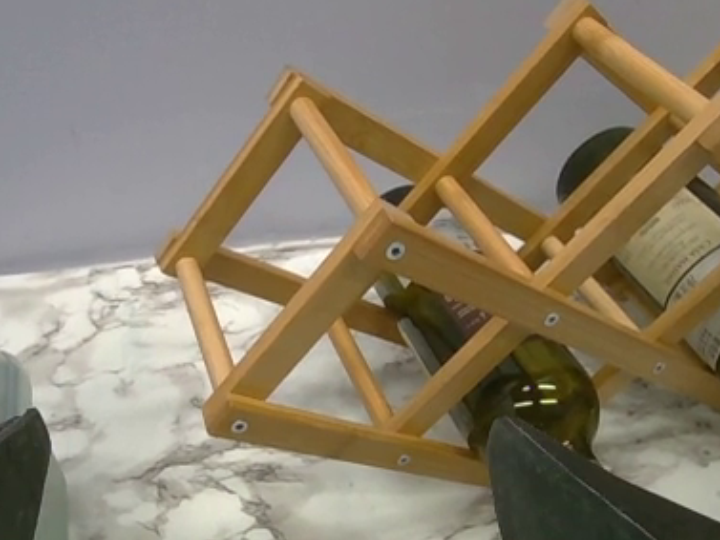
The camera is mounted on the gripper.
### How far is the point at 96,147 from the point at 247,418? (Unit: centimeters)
34.9 centimeters or so.

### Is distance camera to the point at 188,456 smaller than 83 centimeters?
Yep

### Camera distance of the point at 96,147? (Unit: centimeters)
The point at 96,147 sits about 58.5 centimeters away.

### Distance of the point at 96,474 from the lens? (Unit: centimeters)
It's roughly 48.6 centimeters from the lens.

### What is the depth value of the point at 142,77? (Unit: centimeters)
55.1 centimeters, roughly.

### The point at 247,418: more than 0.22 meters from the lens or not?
Yep

